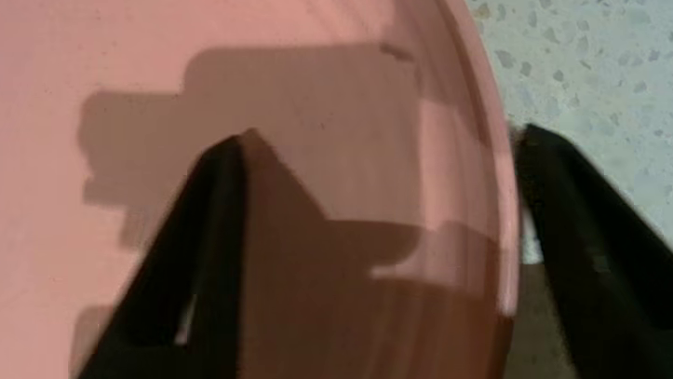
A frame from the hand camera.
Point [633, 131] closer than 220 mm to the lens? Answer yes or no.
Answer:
yes
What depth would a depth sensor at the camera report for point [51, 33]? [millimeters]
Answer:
about 141 mm
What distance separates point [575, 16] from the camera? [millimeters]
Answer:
about 134 mm
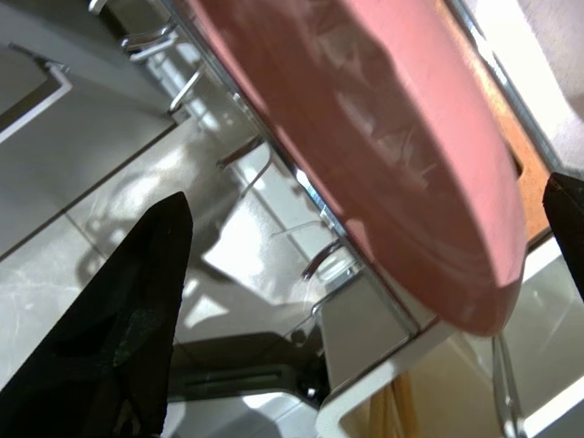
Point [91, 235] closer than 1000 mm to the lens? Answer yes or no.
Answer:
yes
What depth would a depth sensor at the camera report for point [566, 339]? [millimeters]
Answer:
about 238 mm
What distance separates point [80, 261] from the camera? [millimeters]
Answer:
about 813 mm
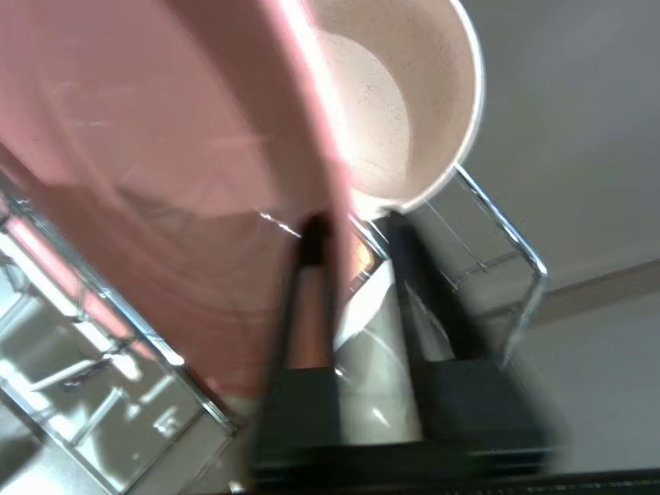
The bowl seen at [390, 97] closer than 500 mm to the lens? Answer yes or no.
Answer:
yes
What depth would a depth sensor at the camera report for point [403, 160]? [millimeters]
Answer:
about 250 mm
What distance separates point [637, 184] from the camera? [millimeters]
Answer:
about 323 mm
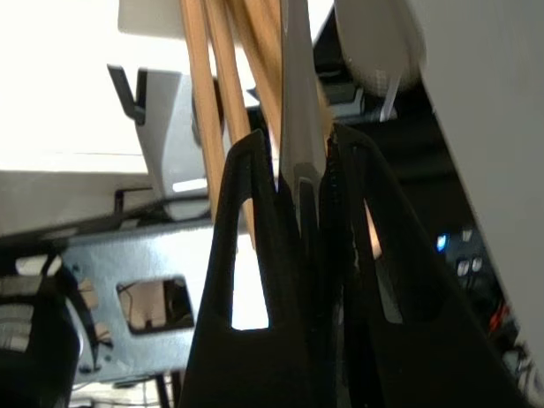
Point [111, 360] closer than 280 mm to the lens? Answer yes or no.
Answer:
no
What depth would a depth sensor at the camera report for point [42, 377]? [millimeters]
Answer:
about 390 mm
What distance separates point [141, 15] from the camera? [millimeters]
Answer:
about 200 mm
